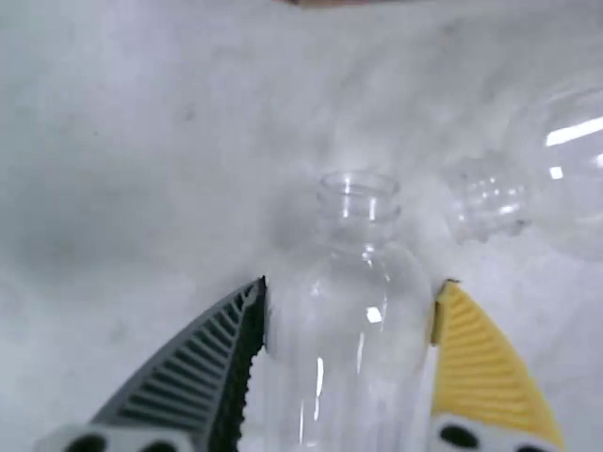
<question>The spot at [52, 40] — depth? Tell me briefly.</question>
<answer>105 mm or so.</answer>
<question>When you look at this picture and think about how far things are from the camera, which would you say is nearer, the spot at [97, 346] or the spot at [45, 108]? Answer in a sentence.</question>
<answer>It's the spot at [45, 108].</answer>
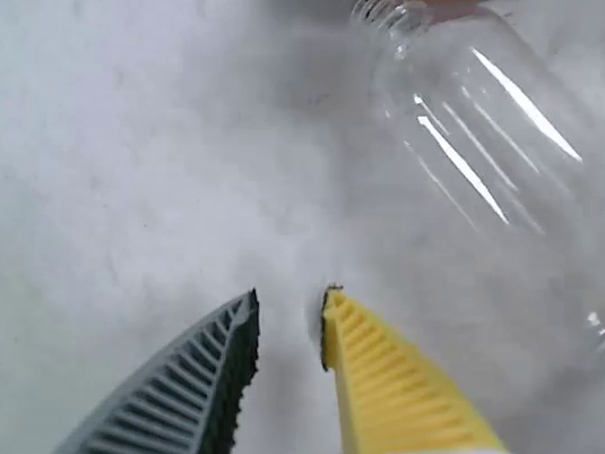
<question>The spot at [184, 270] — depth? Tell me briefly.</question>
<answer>162 mm or so.</answer>
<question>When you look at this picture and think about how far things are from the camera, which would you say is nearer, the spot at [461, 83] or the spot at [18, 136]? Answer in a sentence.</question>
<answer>It's the spot at [461, 83].</answer>
